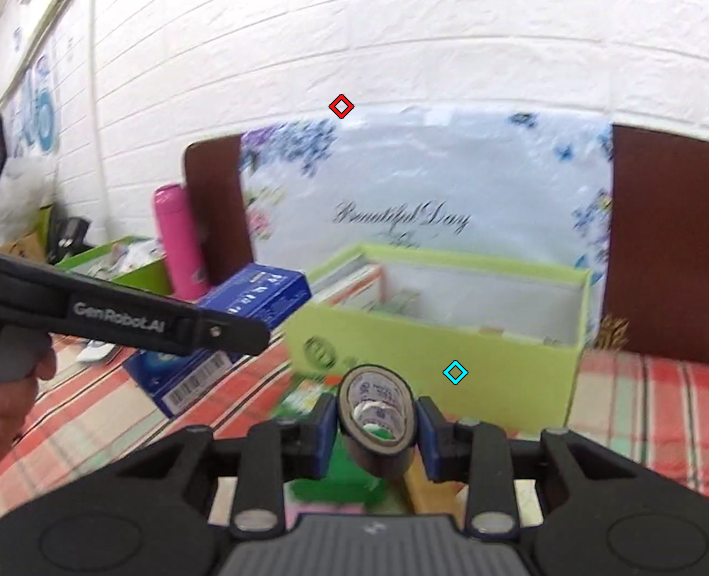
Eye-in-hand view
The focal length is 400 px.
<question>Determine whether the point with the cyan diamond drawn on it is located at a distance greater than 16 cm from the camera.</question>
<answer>Yes.</answer>
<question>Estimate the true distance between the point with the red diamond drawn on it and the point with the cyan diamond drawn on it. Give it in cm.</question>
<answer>35.7</answer>
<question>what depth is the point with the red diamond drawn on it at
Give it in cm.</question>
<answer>47.8</answer>
